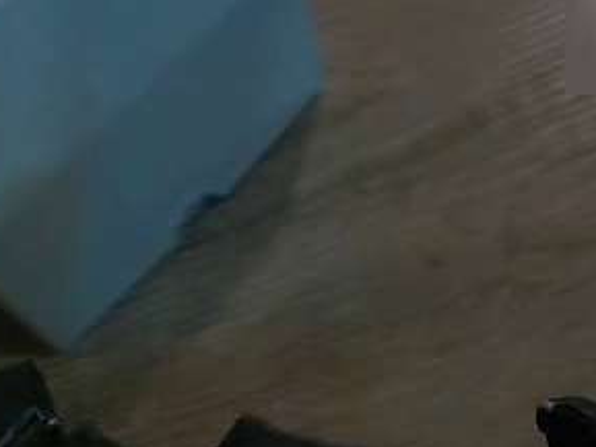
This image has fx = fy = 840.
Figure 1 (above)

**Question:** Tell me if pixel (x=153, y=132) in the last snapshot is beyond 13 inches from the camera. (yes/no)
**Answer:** no

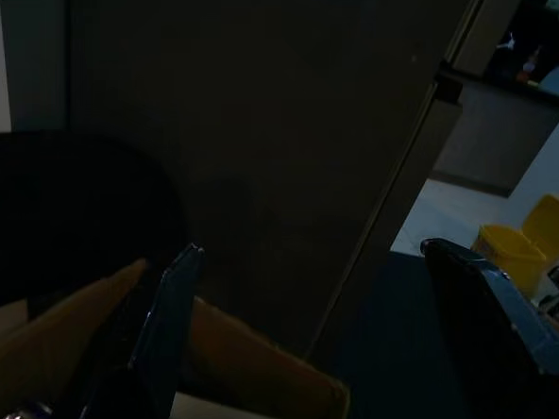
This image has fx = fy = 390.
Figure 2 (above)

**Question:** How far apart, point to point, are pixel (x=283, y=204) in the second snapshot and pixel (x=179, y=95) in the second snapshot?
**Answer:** 8.7 inches

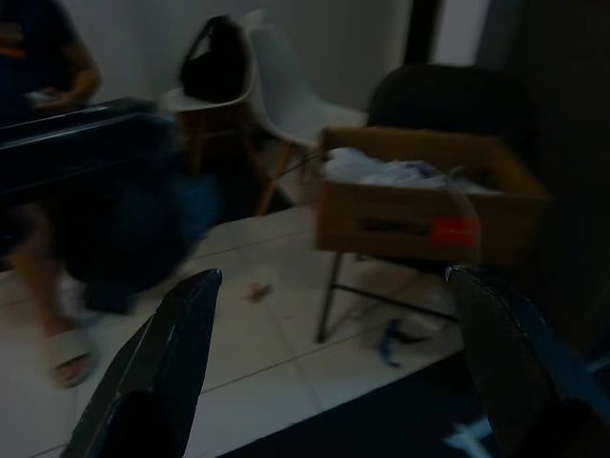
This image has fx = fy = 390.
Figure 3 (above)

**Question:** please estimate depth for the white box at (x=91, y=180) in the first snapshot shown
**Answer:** 7.5 inches

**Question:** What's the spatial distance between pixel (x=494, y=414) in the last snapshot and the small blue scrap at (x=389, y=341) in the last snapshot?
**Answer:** 41.6 inches

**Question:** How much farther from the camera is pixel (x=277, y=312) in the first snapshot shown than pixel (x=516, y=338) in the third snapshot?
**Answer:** 4.6 inches

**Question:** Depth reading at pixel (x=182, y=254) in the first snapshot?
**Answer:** 8.3 inches

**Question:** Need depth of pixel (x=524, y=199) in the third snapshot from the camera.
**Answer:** 29.8 inches

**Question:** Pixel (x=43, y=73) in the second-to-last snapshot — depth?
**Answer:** 16.9 inches

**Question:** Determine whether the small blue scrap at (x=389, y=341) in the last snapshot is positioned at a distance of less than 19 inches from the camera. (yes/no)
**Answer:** no

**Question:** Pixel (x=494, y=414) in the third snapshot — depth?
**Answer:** 3.2 inches

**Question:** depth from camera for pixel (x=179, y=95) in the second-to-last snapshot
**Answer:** 20.3 inches

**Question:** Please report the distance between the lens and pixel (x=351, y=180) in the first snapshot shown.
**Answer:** 8.1 inches

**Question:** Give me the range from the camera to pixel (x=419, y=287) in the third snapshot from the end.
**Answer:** 7.3 inches

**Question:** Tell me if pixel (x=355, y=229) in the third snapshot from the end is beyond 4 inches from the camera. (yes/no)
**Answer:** yes

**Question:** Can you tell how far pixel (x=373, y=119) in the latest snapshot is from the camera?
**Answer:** 40.3 inches

